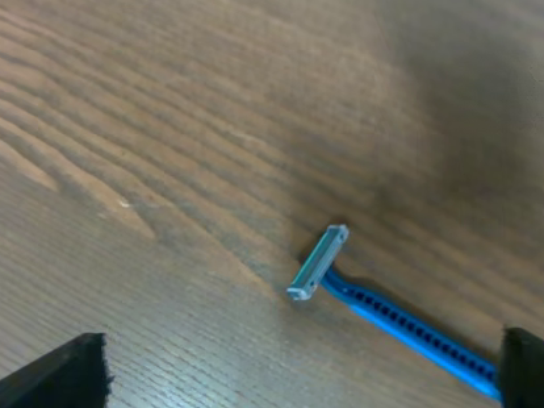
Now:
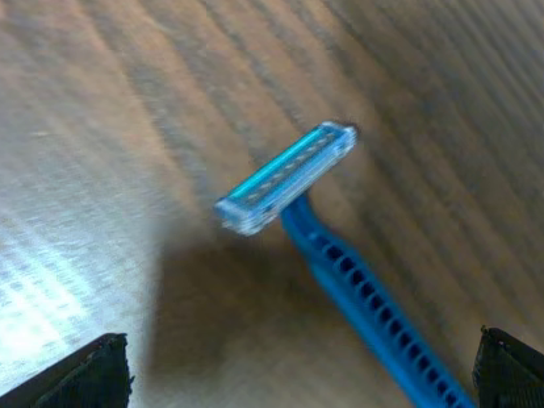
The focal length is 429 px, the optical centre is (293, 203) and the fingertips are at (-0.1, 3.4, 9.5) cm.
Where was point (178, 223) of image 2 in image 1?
[271, 308]
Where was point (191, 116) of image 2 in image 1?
[259, 250]
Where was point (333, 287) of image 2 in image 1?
[367, 315]
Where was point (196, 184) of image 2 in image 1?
[273, 285]
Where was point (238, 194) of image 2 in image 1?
[295, 281]
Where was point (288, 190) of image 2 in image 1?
[319, 269]
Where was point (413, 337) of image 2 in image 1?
[425, 329]
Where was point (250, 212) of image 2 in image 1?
[303, 288]
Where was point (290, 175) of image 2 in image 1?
[318, 261]
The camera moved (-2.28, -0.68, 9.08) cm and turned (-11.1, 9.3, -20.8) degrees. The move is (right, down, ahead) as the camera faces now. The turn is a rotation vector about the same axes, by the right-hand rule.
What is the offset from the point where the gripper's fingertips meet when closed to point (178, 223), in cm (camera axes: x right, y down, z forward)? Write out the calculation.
In image 1: (271, 308)
Lens distortion: small
With the camera's turn undone = (271, 308) rotated by (11.1, -9.3, 20.8) degrees = (181, 199)
Parallax in y = 199 − 223 = -24 px
Pixels from centre = 199 − 203 = -4 px
Depth = (focal length × move down − pixels from centre × move ahead) / parallax = (429 × (-0.68) − (-4) × 9.08) / (-24) = (-291.72 − (-36.32)) / (-24) = -255.4 / (-24) = 10.6 cm
Right of the camera = (x − centre x) × depth / focal length = (178 − 293) × 10.6 / 429 = -2.8 cm
Down from the camera = (y − centre y) × depth / focal length = (223 − 203) × 10.6 / 429 = 0.5 cm
Offset = (right, down, depth) − fingertips = (-2.8, 0.5, 10.6) − (-0.1, 3.4, 9.5) = (-2.7, -2.9, 1.1) cm
Between the fingers? no
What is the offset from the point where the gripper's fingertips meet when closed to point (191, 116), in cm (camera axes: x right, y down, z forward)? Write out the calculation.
In image 1: (259, 250)
Lens distortion: small
With the camera's turn undone = (259, 250) rotated by (11.1, -9.3, 20.8) degrees = (189, 140)
Parallax in y = 140 − 116 = 24 px
Pixels from centre = 140 − 203 = -63 px
Depth = (focal length × move down − pixels from centre × move ahead) / parallax = (429 × (-0.68) − (-63) × 9.08) / 24 = (-291.72 − (-572.04)) / 24 = 280.32 / 24 = 11.7 cm
Right of the camera = (x − centre x) × depth / focal length = (191 − 293) × 11.7 / 429 = -2.8 cm
Down from the camera = (y − centre y) × depth / focal length = (116 − 203) × 11.7 / 429 = -2.4 cm
Offset = (right, down, depth) − fingertips = (-2.8, -2.4, 11.7) − (-0.1, 3.4, 9.5) = (-2.7, -5.8, 2.2) cm
Between the fingers? no
